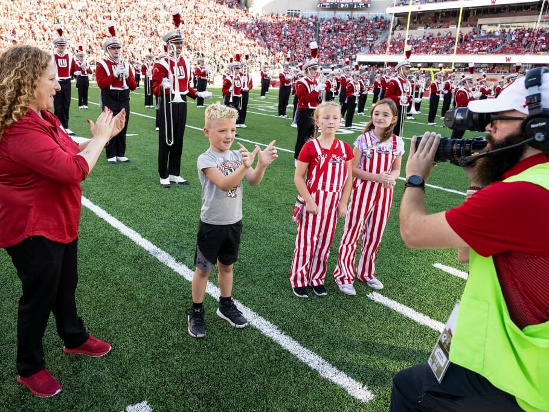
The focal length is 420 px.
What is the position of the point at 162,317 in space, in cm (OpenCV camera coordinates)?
(-86, 86, 322)

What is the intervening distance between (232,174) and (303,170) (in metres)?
1.00

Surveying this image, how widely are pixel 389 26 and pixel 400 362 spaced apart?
59034 millimetres

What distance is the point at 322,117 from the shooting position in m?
3.47

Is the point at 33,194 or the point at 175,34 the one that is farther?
the point at 175,34

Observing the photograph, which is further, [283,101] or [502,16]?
[502,16]

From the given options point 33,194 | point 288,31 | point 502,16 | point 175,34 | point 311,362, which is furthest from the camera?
point 288,31

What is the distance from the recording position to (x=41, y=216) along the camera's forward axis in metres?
2.17

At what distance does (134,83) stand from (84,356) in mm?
6353

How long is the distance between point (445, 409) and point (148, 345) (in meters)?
2.07

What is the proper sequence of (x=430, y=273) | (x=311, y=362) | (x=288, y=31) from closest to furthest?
(x=311, y=362) → (x=430, y=273) → (x=288, y=31)

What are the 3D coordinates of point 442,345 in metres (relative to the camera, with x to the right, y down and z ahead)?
(0.62, 0.52, 1.57)

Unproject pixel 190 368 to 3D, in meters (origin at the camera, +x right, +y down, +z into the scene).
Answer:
(-0.54, 1.04, 2.69)

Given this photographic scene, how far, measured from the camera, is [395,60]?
4538cm

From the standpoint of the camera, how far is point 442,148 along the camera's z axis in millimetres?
1656

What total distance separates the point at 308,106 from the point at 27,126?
8.55 metres

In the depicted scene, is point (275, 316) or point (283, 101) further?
point (283, 101)

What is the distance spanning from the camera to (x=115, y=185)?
6.46m

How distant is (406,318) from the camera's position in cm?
342

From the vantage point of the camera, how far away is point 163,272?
153 inches

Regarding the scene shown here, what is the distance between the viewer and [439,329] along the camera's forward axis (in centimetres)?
329

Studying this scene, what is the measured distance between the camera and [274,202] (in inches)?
243

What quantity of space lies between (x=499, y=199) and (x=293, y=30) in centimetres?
5678
